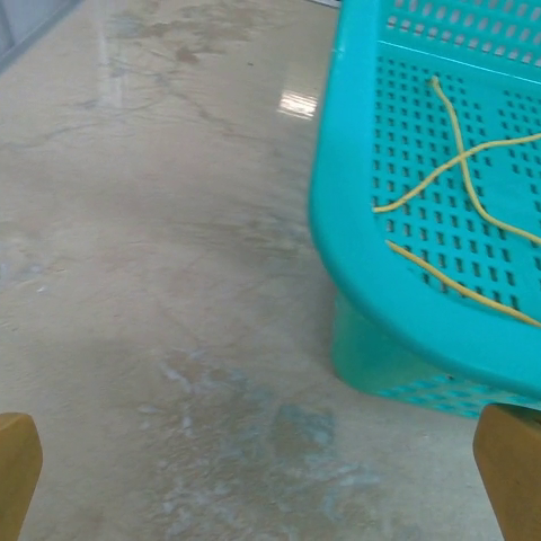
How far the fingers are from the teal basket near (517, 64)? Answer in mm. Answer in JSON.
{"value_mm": 348}
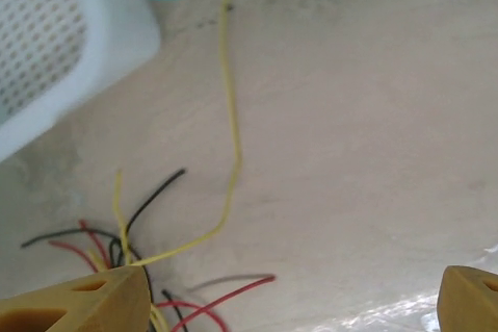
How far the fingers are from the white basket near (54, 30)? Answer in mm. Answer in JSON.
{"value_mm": 332}
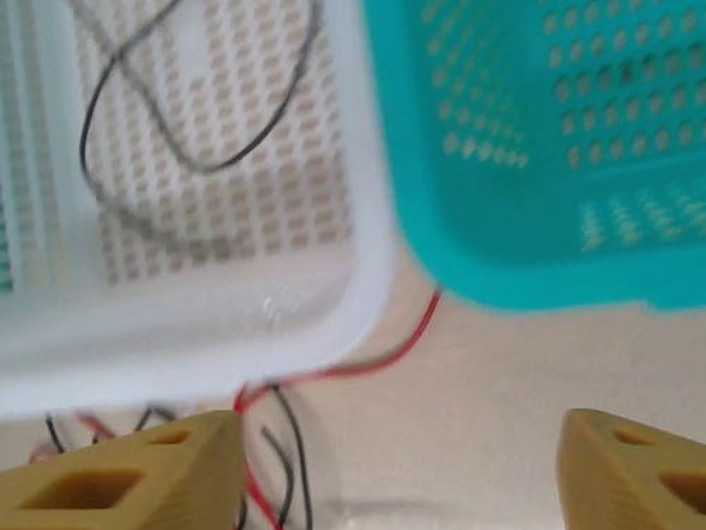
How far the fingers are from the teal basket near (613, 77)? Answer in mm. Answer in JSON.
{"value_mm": 198}
